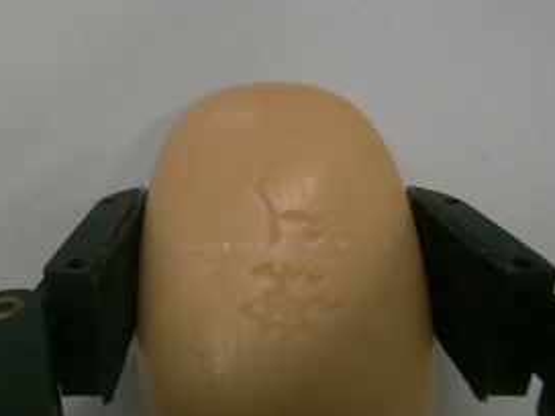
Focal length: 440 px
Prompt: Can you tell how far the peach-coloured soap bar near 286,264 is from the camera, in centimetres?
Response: 7.1 cm, roughly.

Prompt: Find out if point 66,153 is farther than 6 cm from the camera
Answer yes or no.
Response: Yes.

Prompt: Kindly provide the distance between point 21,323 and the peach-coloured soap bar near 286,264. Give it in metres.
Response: About 0.040 m.

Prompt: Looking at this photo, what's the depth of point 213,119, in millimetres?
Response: I'd estimate 84 mm.

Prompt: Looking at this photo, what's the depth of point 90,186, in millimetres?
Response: 111 mm, roughly.

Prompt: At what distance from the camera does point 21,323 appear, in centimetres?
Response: 5.8 cm or so.

